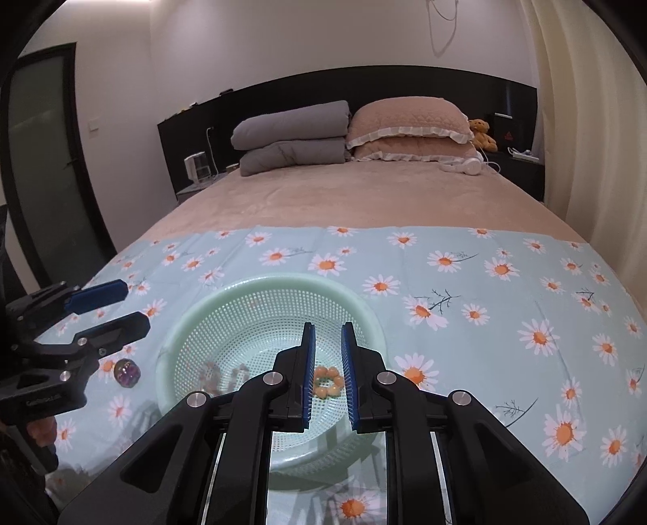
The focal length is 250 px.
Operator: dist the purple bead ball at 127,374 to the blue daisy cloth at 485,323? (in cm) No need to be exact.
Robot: 48
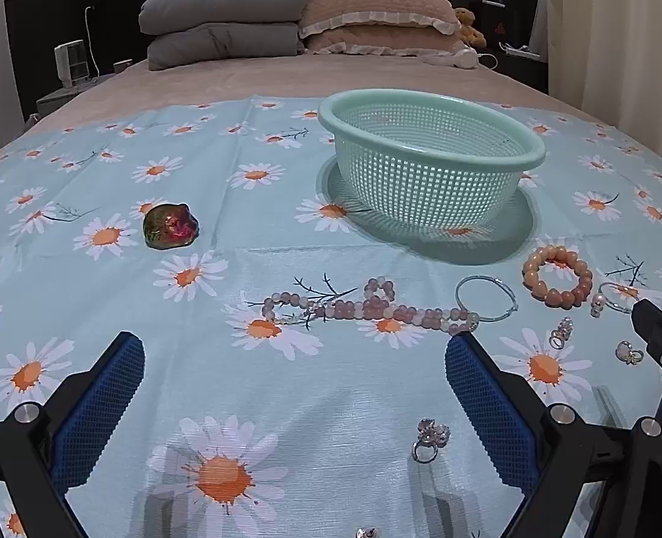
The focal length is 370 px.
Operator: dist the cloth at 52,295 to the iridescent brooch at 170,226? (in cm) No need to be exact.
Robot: 11
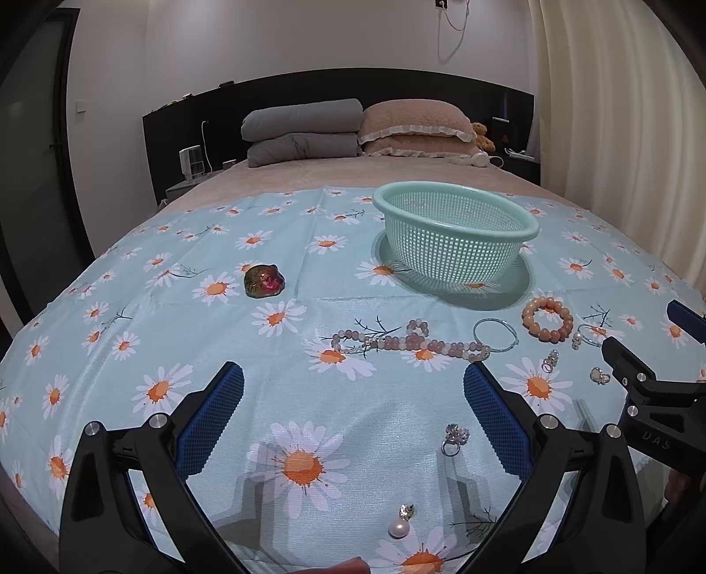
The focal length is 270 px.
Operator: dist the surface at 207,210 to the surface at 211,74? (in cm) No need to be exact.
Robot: 160
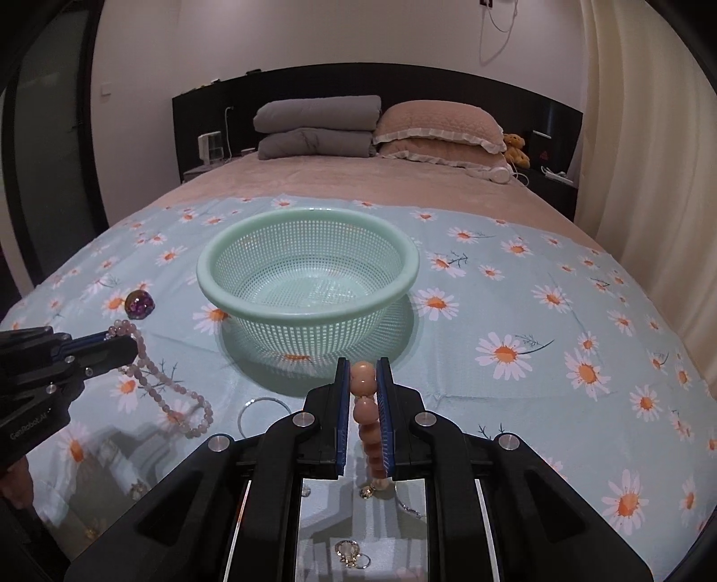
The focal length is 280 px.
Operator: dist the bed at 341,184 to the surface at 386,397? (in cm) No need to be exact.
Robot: 74
